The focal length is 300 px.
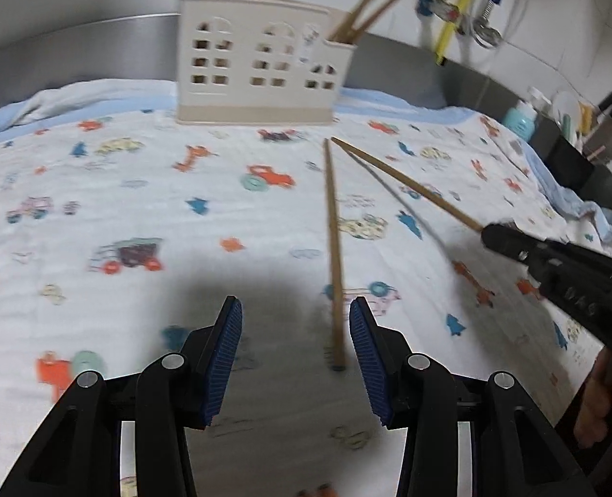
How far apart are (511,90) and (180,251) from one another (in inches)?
28.43

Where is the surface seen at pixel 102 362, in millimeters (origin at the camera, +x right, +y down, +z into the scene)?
(-108, 63, 124)

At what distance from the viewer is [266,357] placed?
0.15 m

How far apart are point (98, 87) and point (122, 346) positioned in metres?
0.33

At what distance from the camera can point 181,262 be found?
0.18 meters

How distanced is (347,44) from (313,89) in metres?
0.07

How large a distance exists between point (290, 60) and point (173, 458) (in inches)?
12.67

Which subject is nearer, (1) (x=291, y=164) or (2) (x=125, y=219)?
(2) (x=125, y=219)

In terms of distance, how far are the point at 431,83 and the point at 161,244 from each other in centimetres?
55.9

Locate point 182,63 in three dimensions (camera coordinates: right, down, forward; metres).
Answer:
(-0.121, -0.182, 0.236)

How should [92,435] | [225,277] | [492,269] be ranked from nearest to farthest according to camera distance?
[92,435]
[225,277]
[492,269]

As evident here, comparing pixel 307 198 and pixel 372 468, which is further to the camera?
pixel 307 198

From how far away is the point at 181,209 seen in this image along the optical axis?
0.21m

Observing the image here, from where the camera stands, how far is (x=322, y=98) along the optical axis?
0.32 meters

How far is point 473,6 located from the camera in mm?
359

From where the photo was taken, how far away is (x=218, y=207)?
21.6 cm

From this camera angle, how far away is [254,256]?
19.5 cm

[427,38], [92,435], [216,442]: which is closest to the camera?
[92,435]

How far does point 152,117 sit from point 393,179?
27.8cm

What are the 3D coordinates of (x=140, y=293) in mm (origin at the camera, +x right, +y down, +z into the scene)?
(-98, 28, 157)

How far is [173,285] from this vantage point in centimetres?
16.7

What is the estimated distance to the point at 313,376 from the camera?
15.2 centimetres

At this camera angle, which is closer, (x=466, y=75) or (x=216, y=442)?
(x=216, y=442)
